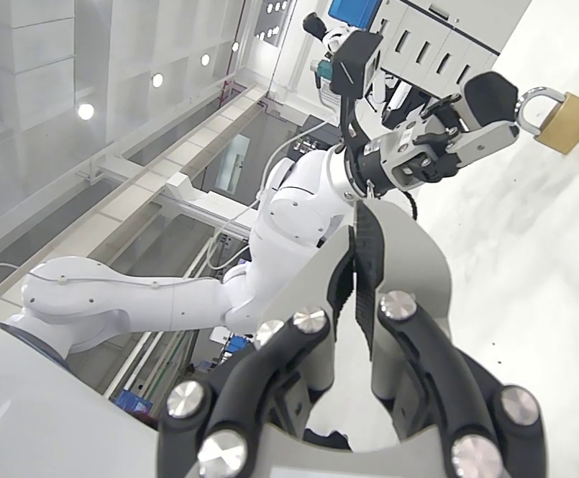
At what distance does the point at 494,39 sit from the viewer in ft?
5.38

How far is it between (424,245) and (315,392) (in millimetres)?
52

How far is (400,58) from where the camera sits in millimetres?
1809

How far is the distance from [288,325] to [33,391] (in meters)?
0.44

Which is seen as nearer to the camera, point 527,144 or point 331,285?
point 331,285

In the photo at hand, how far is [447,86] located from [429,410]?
213.0 centimetres

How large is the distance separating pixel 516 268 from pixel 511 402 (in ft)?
0.87

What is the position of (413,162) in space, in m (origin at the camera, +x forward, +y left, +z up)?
(0.295, -0.110, 0.069)

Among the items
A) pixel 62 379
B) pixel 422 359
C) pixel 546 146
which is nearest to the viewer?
pixel 422 359

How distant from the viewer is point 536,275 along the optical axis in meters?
0.25

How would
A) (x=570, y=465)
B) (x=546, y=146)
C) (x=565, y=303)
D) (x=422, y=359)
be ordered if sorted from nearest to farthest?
(x=422, y=359) < (x=570, y=465) < (x=565, y=303) < (x=546, y=146)

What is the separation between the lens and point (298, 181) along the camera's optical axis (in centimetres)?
40.3

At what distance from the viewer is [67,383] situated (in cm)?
43.5

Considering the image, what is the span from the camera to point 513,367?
245 millimetres

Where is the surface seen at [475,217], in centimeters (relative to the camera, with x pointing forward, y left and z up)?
(38.1, -21.9, 2.6)

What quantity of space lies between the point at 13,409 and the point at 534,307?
1.657 ft

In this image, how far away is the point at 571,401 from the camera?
187mm

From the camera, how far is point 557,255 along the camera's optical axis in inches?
9.28

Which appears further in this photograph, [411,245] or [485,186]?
[485,186]

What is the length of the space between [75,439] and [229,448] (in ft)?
1.43

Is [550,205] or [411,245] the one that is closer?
[411,245]

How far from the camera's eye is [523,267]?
0.27 metres

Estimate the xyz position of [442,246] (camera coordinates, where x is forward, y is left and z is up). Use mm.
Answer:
(444, -206, -10)
